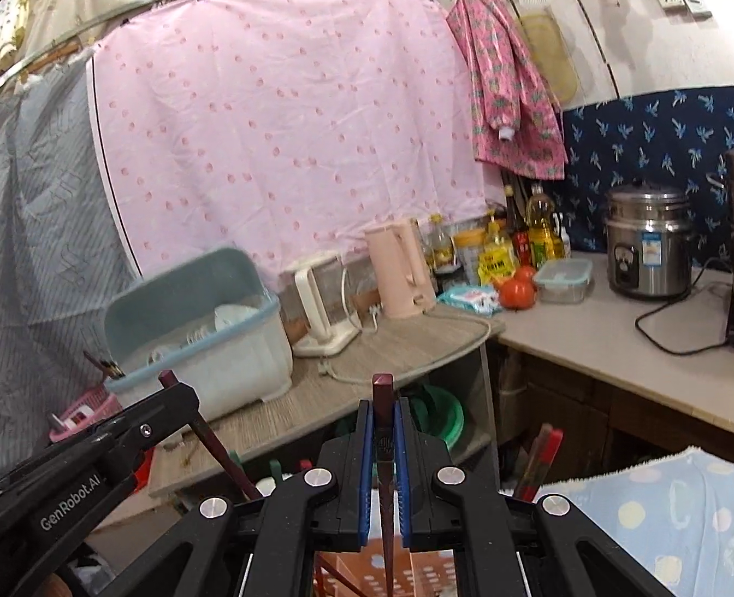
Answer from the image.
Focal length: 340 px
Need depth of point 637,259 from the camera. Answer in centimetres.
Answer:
about 57.9 centimetres
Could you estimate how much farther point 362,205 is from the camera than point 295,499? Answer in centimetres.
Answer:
about 87.3 centimetres
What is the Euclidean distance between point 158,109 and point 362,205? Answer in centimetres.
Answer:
about 64.1 centimetres
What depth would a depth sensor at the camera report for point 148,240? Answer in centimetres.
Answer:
about 71.7 centimetres
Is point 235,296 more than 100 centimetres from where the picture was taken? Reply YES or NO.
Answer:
NO
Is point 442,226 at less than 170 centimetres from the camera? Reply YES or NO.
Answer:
YES
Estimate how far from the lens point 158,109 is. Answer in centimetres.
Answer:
about 64.6 centimetres
